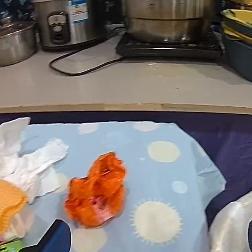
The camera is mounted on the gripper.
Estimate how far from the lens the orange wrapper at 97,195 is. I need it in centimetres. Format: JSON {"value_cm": 30.6}
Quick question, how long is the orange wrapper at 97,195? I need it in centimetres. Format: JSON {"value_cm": 9.3}
